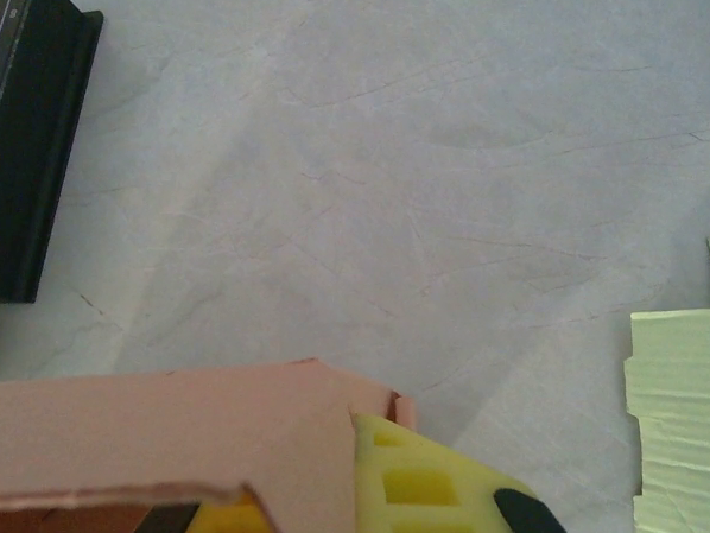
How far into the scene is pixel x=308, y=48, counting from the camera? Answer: 0.240 meters
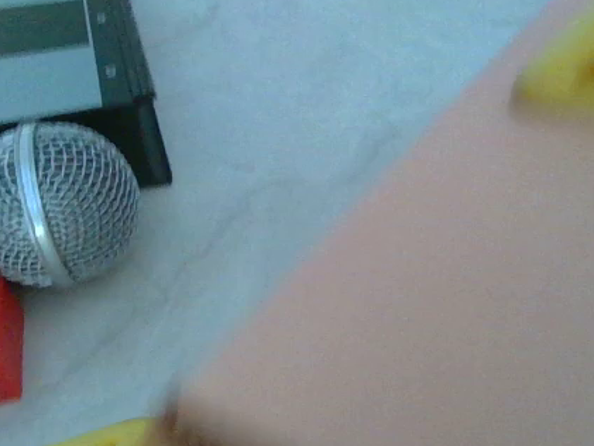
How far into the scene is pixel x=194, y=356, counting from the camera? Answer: 0.168 meters
